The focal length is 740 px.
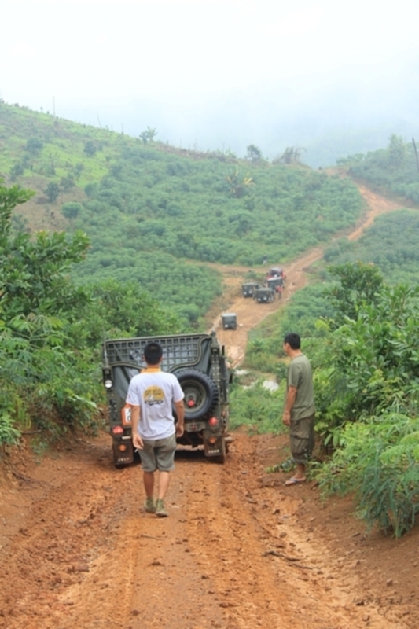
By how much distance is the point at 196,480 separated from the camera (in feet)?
32.8

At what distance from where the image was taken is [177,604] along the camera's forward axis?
452 centimetres

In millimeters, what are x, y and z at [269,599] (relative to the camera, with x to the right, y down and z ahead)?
(381, 1818, 4734)

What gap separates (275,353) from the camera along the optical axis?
4600cm

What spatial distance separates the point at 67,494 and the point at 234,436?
32.3ft

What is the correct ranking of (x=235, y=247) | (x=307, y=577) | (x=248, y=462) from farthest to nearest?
(x=235, y=247), (x=248, y=462), (x=307, y=577)

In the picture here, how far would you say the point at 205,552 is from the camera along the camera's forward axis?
19.1 feet

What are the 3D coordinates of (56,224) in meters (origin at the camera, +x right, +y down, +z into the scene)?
(-14.40, -8.50, 70.06)

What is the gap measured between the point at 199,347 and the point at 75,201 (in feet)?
224

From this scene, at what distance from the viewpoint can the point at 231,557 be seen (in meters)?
5.73

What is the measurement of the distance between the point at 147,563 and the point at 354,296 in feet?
51.2

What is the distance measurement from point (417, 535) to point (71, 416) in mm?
9197

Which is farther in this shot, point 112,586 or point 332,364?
point 332,364

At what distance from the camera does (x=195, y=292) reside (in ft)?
196

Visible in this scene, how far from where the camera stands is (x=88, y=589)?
5.05 meters

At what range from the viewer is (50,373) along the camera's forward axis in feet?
36.2

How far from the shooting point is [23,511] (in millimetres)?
7992

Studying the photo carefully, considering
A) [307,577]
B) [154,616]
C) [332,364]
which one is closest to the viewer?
[154,616]

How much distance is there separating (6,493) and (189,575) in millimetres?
4132

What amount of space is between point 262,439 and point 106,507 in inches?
353

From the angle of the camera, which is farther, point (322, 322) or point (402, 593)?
point (322, 322)

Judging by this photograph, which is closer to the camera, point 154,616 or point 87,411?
point 154,616

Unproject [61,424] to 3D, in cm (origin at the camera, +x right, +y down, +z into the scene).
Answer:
(-266, 199, 1338)
